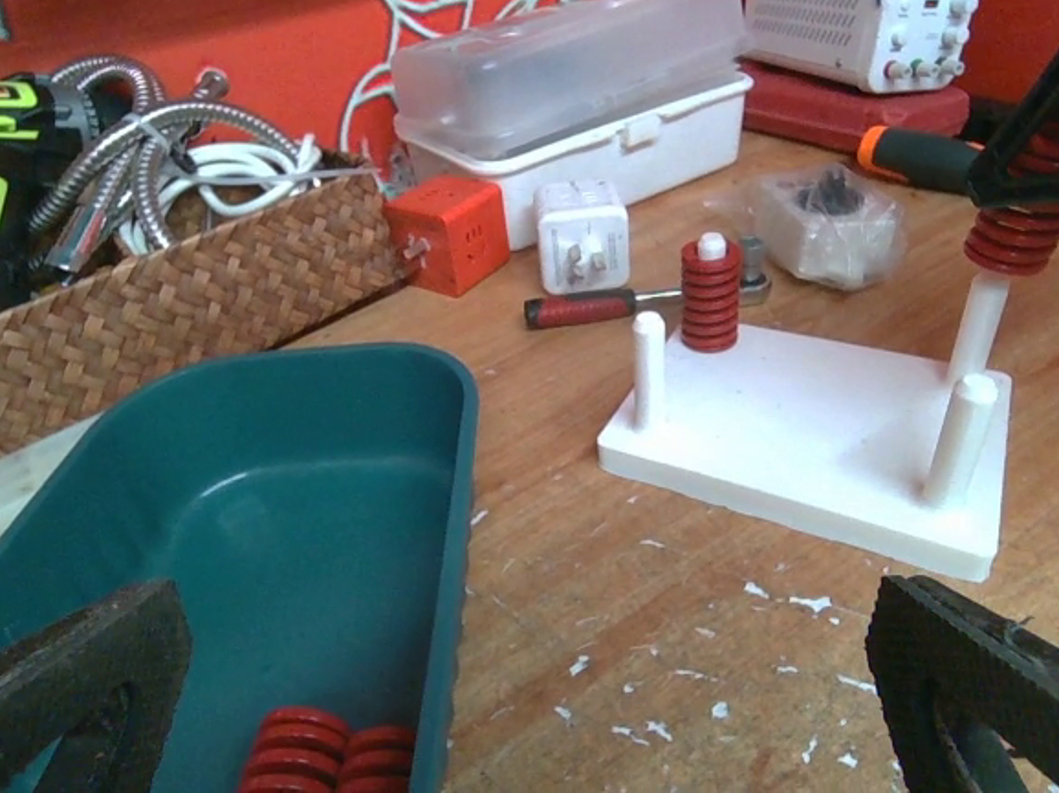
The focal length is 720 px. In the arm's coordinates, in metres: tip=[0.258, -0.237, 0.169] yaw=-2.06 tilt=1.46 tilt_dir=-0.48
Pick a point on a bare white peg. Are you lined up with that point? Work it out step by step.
Bare white peg: pixel (975, 394)
Going straight down, the gripper lands: below the image
Offset right in the image ≈ 0.143 m
Offset up in the image ≈ 0.134 m
Image right, in the arm's axes = (cos(yaw), sin(yaw)) = (cos(-2.06), sin(-2.06)) = (-0.470, -0.883)
Image up, in the arm's axes = (-sin(yaw), cos(yaw)) = (0.883, -0.470)
Move = offset right * image right + offset up * image up = 0.143 * (-0.470, -0.883) + 0.134 * (0.883, -0.470) = (0.051, -0.189) m
New position = tip + move = (0.258, -0.237) + (0.051, -0.189) = (0.309, -0.426) m
Length of the move = sqrt(0.051^2 + (-0.189)^2) = 0.196 m
Lined up (within 0.02 m)? 0.196 >= 0.02, so no
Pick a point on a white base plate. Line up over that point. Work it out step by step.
White base plate: pixel (805, 434)
Going straight down, the gripper lands: below the image
Offset right in the image ≈ 0.108 m
Offset up in the image ≈ 0.188 m
Image right, in the arm's axes = (cos(yaw), sin(yaw)) = (cos(-2.06), sin(-2.06)) = (-0.470, -0.883)
Image up, in the arm's axes = (-sin(yaw), cos(yaw)) = (0.883, -0.470)
Move = offset right * image right + offset up * image up = 0.108 * (-0.470, -0.883) + 0.188 * (0.883, -0.470) = (0.115, -0.184) m
New position = tip + move = (0.258, -0.237) + (0.115, -0.184) = (0.373, -0.421) m
Length of the move = sqrt(0.115^2 + (-0.184)^2) = 0.217 m
Lined up to begin with (within 0.02 m)? 0.217 >= 0.02, so no
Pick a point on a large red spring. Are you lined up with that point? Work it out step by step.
Large red spring: pixel (711, 281)
Going straight down, the gripper lands: below the image
Offset right in the image ≈ 0.080 m
Offset up in the image ≈ 0.256 m
Image right, in the arm's axes = (cos(yaw), sin(yaw)) = (cos(-2.06), sin(-2.06)) = (-0.470, -0.883)
Image up, in the arm's axes = (-sin(yaw), cos(yaw)) = (0.883, -0.470)
Move = offset right * image right + offset up * image up = 0.080 * (-0.470, -0.883) + 0.256 * (0.883, -0.470) = (0.188, -0.191) m
New position = tip + move = (0.258, -0.237) + (0.188, -0.191) = (0.446, -0.428) m
Length of the move = sqrt(0.188^2 + (-0.191)^2) = 0.268 m
Lined up (within 0.02 m)? 0.268 >= 0.02, so no
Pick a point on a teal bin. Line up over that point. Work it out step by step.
Teal bin: pixel (286, 482)
Going straight down, the gripper lands: below the image
Offset right in the image ≈ -0.132 m
Offset up in the image ≈ 0.197 m
Image right, in the arm's axes = (cos(yaw), sin(yaw)) = (cos(-2.06), sin(-2.06)) = (-0.470, -0.883)
Image up, in the arm's axes = (-sin(yaw), cos(yaw)) = (0.883, -0.470)
Move = offset right * image right + offset up * image up = -0.132 * (-0.470, -0.883) + 0.197 * (0.883, -0.470) = (0.236, 0.024) m
New position = tip + move = (0.258, -0.237) + (0.236, 0.024) = (0.494, -0.213) m
Length of the move = sqrt(0.236^2 + 0.024^2) = 0.237 m
Lined up to begin with (within 0.02 m)? 0.237 >= 0.02, so no
